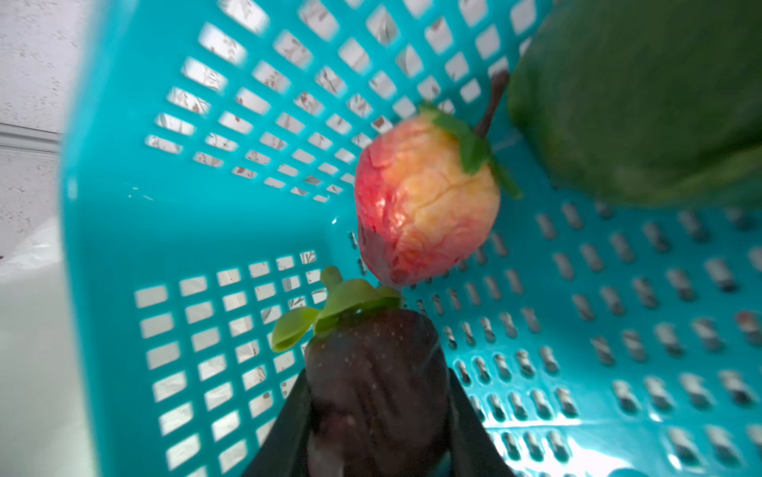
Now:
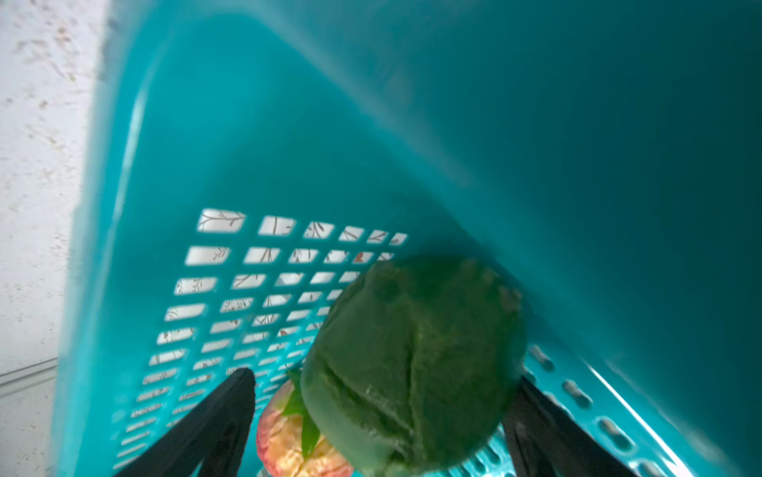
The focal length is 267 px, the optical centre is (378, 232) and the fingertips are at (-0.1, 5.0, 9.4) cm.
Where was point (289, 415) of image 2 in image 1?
[435, 133]
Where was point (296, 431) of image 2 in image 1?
[443, 152]
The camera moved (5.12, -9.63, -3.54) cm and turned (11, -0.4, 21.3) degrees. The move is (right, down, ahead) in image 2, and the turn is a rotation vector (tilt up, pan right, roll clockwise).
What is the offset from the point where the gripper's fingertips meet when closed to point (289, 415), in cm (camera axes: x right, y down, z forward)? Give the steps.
Same point in image 1: (435, 133)
Lens distortion: small
With the camera's turn undone = (435, 133) rotated by (-11, 0.4, -21.3) degrees = (405, 174)
Disparity in y = 174 - 415 = -241 px
Pixels from centre = 174 - 232 = -58 px
Depth = (focal length * move down - pixels from centre * move ahead) / disparity = (267 * (-9.63) - (-58) * (-3.54)) / (-241) = (-2571.21 - 205.32) / (-241) = -2776.53 / (-241) = 11.5 cm
Right of the camera: about -3.8 cm
Down from the camera: about 7.4 cm
From the fingertips = (right, down, depth) - fingertips = (-3.8, 7.4, 11.5) - (-0.1, 5.0, 9.4) = (-3.7, 2.4, 2.1) cm
Between the fingers? no
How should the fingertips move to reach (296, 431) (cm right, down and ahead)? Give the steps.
Same point in image 1: (443, 152)
Lens distortion: small
With the camera's turn undone = (443, 152) rotated by (-11, 0.4, -21.3) degrees = (419, 187)
Disparity in y = 187 - 431 = -244 px
Pixels from centre = 187 - 232 = -45 px
Depth = (focal length * move down - pixels from centre * move ahead) / disparity = (267 * (-9.63) - (-45) * (-3.54)) / (-244) = (-2571.21 - 159.3) / (-244) = -2730.51 / (-244) = 11.2 cm
Right of the camera: about -3.4 cm
Down from the camera: about 7.8 cm
From the fingertips = (right, down, depth) - fingertips = (-3.4, 7.8, 11.2) - (-0.1, 5.0, 9.4) = (-3.3, 2.8, 1.8) cm
Between the fingers? no
